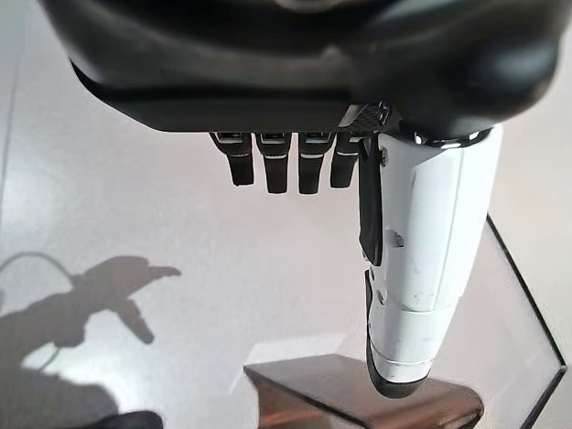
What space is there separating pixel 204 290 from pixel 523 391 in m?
1.521

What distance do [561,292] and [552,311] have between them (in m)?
0.135

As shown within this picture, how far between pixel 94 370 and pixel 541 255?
2023mm

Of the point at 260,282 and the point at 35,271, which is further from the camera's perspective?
the point at 260,282

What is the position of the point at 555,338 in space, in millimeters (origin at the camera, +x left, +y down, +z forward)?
(-1550, 715, 1651)

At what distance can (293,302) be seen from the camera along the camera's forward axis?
778 millimetres

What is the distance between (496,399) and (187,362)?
1.252m

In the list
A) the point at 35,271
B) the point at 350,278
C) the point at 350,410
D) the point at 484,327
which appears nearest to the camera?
the point at 350,410

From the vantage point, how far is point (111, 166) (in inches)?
25.86

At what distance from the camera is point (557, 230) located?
1.483 meters

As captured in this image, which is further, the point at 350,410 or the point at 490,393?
the point at 490,393

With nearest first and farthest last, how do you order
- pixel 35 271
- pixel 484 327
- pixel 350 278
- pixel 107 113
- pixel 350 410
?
pixel 350 410, pixel 35 271, pixel 107 113, pixel 350 278, pixel 484 327

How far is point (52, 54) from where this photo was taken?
2.225 ft

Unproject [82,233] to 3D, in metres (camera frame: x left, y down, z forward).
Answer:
(0.386, 0.037, 0.581)

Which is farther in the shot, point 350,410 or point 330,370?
point 330,370

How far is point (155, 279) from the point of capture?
2.028 feet

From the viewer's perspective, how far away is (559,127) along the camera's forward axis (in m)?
1.322

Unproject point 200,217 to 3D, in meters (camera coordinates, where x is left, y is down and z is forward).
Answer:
(0.206, 0.007, 0.727)

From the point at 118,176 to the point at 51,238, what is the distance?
175 mm

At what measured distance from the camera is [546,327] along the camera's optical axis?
1663 millimetres

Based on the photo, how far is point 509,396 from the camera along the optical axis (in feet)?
3.968

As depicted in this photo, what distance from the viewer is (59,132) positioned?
0.628m

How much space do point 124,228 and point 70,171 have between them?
0.498 ft
